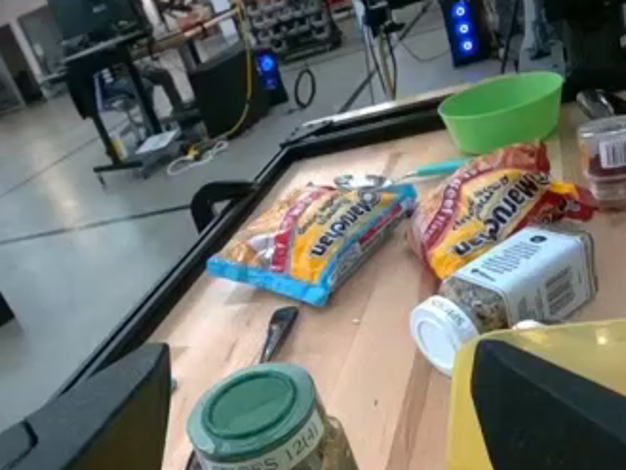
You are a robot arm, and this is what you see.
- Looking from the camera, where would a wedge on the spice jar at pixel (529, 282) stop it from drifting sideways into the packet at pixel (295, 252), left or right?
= left
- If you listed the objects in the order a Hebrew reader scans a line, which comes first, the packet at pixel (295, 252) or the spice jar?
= the spice jar
